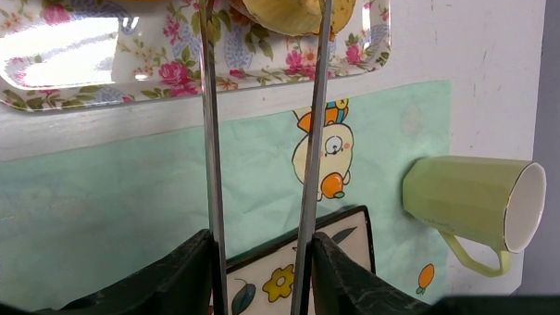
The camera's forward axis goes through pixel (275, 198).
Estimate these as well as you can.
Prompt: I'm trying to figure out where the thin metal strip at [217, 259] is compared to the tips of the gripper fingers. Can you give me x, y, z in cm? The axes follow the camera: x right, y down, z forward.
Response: (-1.7, 0.7, -1.1)

